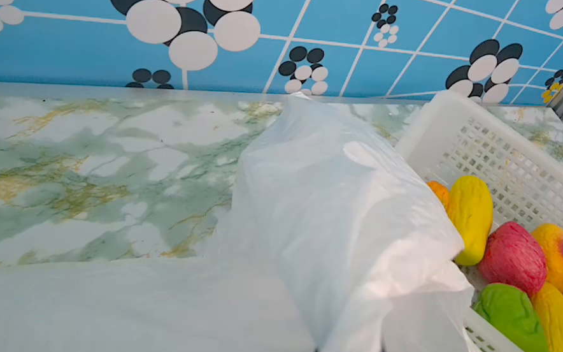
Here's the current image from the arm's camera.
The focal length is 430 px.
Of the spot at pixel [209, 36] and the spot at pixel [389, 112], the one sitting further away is the spot at pixel [389, 112].
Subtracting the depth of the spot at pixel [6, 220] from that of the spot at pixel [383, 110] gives 8.5 inches.
